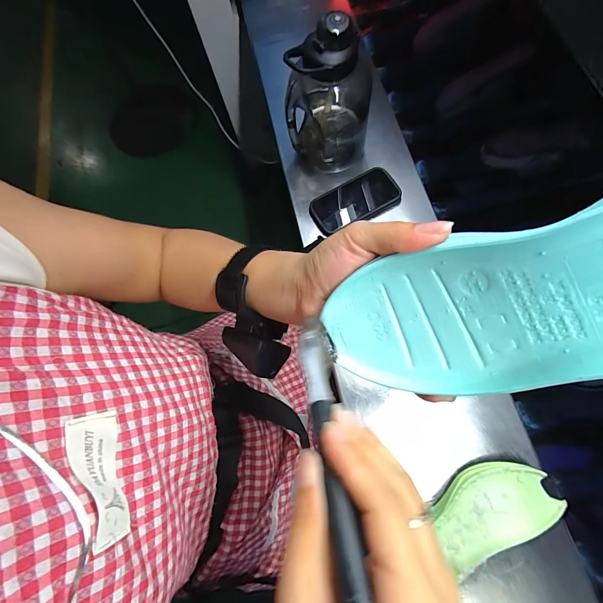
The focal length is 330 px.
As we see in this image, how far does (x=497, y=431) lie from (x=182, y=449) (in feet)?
1.401

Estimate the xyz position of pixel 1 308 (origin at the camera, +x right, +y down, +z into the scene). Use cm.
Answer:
(-14.9, 0.3, 16.9)

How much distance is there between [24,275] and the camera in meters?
0.189

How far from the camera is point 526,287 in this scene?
0.151m

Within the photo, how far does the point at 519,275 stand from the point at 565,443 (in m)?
0.555

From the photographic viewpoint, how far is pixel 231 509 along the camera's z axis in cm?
33.8

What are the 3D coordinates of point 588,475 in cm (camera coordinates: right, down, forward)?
(41.6, 25.2, 47.3)

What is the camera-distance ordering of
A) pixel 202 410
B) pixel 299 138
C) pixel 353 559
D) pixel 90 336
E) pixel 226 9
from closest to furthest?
pixel 353 559 → pixel 90 336 → pixel 202 410 → pixel 299 138 → pixel 226 9

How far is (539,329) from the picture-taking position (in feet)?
0.504

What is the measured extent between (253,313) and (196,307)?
0.089m

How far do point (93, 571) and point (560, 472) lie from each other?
0.587 m

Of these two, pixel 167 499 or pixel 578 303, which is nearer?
pixel 578 303

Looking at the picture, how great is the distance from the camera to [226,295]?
0.865ft

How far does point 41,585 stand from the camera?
14.3cm

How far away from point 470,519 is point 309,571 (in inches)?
15.26

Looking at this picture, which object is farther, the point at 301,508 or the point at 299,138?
the point at 299,138

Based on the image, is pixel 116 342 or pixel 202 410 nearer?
pixel 116 342

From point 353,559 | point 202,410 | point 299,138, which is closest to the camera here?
point 353,559

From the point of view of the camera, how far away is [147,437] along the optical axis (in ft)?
0.700

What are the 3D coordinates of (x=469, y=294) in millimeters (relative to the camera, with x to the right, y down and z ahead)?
(87, -4, 170)

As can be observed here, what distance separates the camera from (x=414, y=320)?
19.1 cm

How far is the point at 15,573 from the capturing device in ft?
0.449

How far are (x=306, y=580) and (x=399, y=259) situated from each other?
0.149 metres
